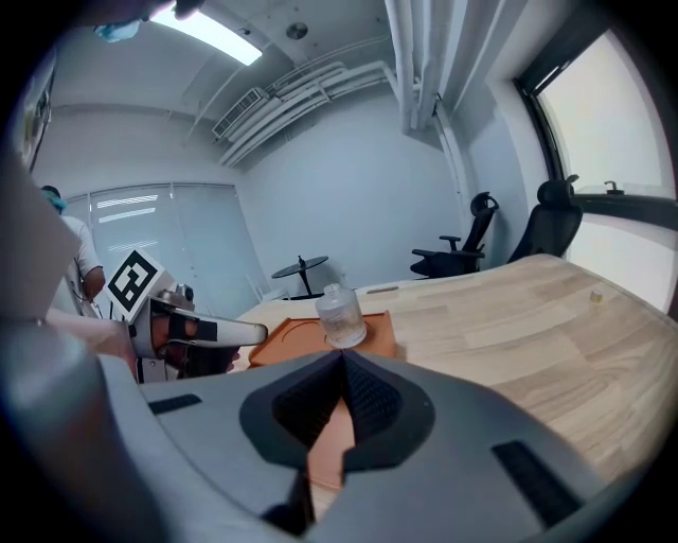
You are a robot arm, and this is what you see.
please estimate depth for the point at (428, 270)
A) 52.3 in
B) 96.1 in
A) 52.3 in
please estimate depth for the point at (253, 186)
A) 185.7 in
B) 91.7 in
B) 91.7 in
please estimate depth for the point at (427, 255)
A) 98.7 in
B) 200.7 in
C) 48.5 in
C) 48.5 in
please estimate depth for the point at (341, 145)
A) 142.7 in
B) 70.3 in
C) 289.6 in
B) 70.3 in
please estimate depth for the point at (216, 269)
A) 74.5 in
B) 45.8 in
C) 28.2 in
A) 74.5 in
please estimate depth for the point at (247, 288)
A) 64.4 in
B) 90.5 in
B) 90.5 in
